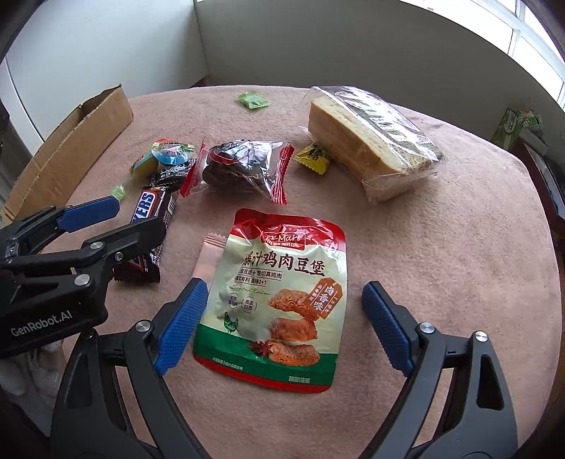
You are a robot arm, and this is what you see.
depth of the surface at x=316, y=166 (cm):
16.4
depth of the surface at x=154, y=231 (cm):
11.3
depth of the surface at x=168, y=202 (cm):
14.5
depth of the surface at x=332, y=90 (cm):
16.3
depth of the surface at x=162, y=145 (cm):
17.0
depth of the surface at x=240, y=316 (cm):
10.4
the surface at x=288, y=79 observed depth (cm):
62.6
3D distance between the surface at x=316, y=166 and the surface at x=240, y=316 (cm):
12.1
